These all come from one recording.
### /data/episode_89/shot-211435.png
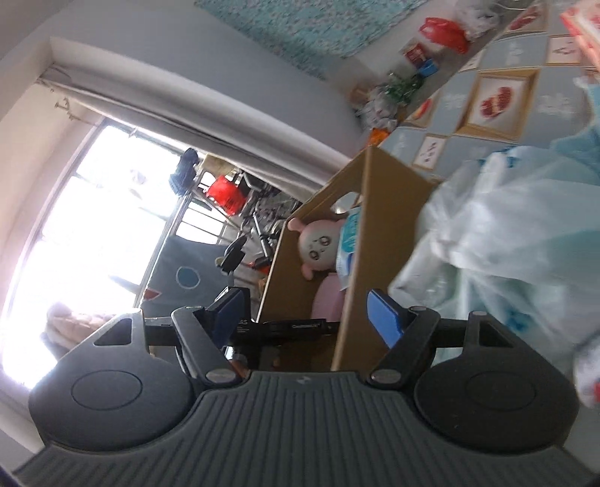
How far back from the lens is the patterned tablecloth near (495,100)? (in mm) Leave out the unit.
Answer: 301
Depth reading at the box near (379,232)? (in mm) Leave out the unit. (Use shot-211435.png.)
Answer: 308
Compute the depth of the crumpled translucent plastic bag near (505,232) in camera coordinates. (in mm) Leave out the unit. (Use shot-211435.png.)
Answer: 137
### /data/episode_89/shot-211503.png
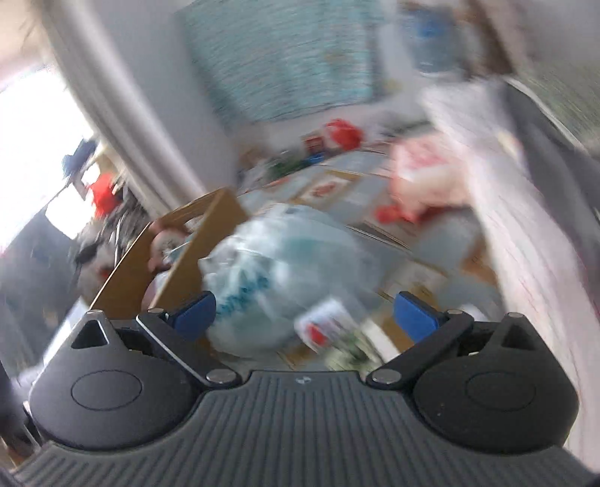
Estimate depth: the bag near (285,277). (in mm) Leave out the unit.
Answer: 354
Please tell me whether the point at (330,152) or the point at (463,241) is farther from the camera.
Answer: point at (330,152)
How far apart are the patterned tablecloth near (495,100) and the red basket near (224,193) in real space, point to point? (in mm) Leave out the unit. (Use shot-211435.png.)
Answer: 2330
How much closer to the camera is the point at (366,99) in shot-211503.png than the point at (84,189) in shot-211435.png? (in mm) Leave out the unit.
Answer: 780
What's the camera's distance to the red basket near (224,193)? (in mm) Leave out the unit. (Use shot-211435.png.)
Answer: 2414
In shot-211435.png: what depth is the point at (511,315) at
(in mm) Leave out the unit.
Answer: 135
